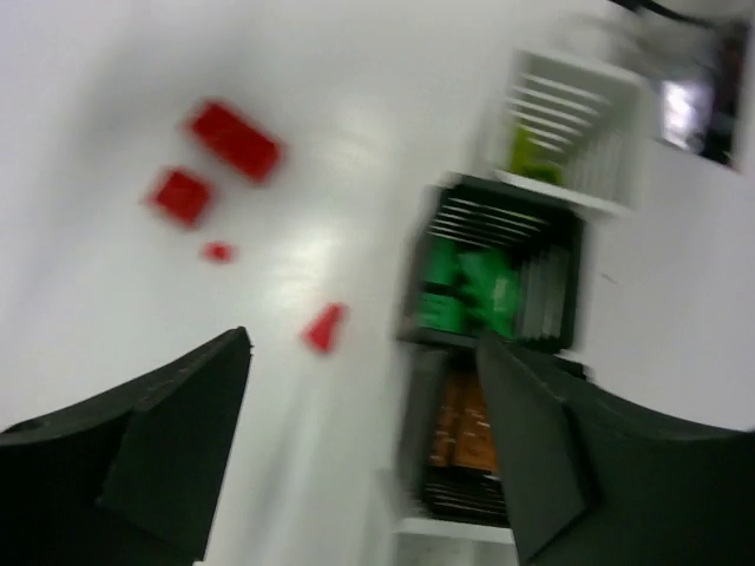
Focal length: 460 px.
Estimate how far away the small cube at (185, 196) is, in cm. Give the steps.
Real size ≈ 3.3 cm
Opposite edges: (162, 183), (204, 208)
Size in pixels = √((204 - 162)² + (208 - 183)²) = 49 px
Depth = focal length × real size / size in pixels = 460 × 3.3 / 49 = 31.0 cm
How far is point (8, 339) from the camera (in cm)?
30.0
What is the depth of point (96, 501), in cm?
7.0
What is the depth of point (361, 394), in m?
0.32
